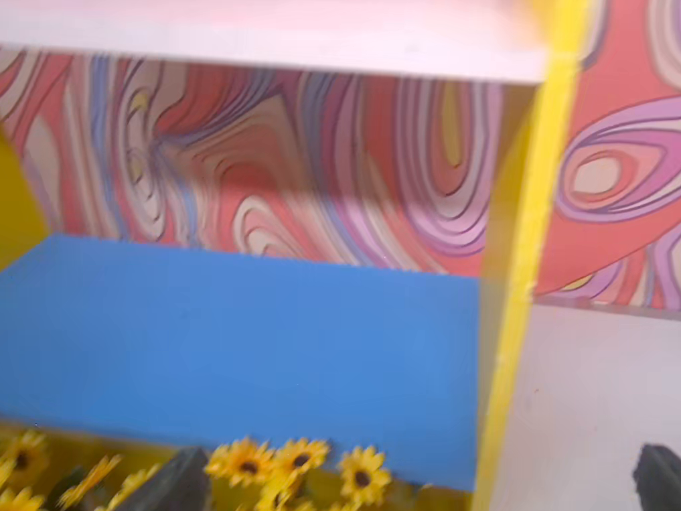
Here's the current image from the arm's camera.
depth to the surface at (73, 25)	0.207 metres.
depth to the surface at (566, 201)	0.570 metres.
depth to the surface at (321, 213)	0.698 metres.
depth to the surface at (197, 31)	0.192 metres.
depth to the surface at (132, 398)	0.394 metres.
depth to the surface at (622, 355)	0.539 metres.
